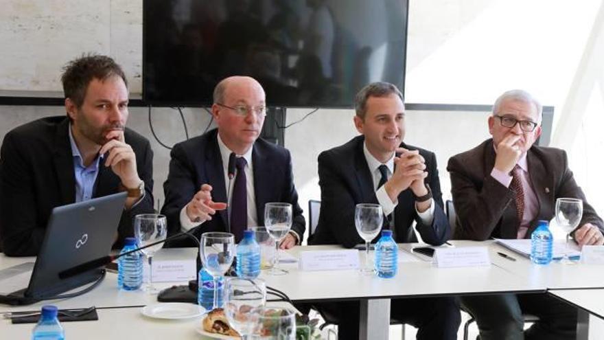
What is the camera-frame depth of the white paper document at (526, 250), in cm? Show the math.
Edges: (493, 240), (581, 254)
Actual size across the view: about 35.3 cm
Size in the image = sqrt((581 - 493)^2 + (254 - 240)^2) = 89 px
Focal length: about 780 px
Distance = focal length * actual size / size in the image = 780 * 35.3 / 89 = 309.4 cm
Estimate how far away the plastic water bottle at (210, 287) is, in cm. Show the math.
Edges: (207, 271), (206, 310)
Actual size across the view: about 10.7 cm
Size in the image = sqrt((207 - 206)^2 + (310 - 271)^2) = 39 px
Distance = focal length * actual size / size in the image = 780 * 10.7 / 39 = 214.0 cm
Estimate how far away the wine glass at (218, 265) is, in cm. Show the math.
Edges: (216, 232), (220, 307)
Actual size across the view: about 20.6 cm
Size in the image = sqrt((220 - 216)^2 + (307 - 232)^2) = 75 px
Distance = focal length * actual size / size in the image = 780 * 20.6 / 75 = 214.2 cm
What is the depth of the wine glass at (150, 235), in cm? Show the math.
Edges: (150, 214), (150, 294)
Actual size across the view: about 25.0 cm
Size in the image = 294 - 214 = 80 px
Distance = focal length * actual size / size in the image = 780 * 25.0 / 80 = 243.8 cm
